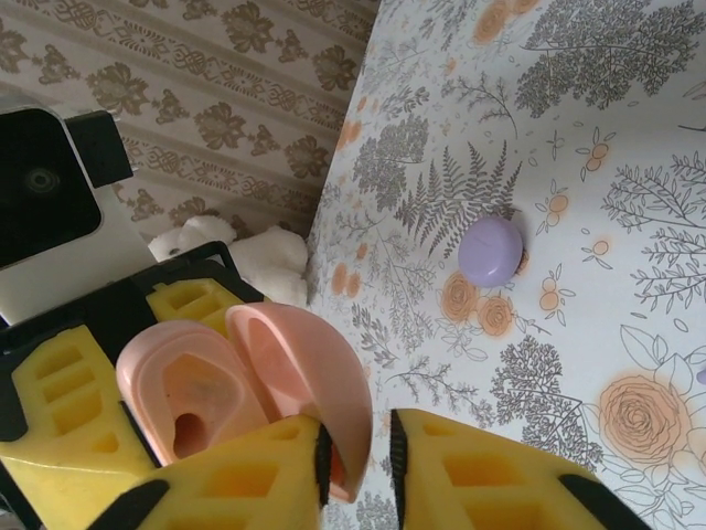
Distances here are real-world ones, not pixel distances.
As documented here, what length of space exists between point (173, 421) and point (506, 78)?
0.344 meters

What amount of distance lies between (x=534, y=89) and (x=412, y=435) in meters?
0.302

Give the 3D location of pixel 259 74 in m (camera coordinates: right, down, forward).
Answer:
(-0.141, -0.277, 0.626)

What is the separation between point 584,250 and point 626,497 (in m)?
0.126

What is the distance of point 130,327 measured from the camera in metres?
0.134

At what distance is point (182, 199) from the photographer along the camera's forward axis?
629mm

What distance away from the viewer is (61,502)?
0.284 ft

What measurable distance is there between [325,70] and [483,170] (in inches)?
16.67

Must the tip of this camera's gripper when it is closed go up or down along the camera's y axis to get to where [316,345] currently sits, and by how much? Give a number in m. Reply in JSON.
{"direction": "up", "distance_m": 0.020}

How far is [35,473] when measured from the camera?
86 mm

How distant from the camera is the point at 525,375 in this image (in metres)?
0.261

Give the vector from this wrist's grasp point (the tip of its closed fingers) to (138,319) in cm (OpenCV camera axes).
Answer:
(-7.0, -1.8, 4.3)

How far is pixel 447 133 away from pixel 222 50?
15.21 inches

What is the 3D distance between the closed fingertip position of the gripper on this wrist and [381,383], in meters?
0.311

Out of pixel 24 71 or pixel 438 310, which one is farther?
pixel 24 71

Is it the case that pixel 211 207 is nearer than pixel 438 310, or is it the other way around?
pixel 438 310

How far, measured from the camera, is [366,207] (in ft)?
1.633

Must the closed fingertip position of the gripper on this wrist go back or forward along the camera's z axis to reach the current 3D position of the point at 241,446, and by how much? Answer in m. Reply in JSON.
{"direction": "back", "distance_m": 0.021}

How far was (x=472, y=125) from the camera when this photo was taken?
0.360 metres

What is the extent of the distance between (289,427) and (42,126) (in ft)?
0.368

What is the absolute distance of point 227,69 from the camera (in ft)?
1.993

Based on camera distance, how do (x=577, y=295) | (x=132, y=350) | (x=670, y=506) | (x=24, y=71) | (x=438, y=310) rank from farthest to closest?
(x=24, y=71)
(x=438, y=310)
(x=577, y=295)
(x=670, y=506)
(x=132, y=350)

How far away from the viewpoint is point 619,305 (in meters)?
0.221

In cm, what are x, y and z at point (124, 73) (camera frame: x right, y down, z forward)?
(-30.5, -25.1, 56.0)

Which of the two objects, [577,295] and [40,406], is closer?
[40,406]

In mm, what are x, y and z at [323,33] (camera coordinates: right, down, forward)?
(-49, -348, 646)

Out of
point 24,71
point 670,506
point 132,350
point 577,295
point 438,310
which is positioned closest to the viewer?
point 132,350
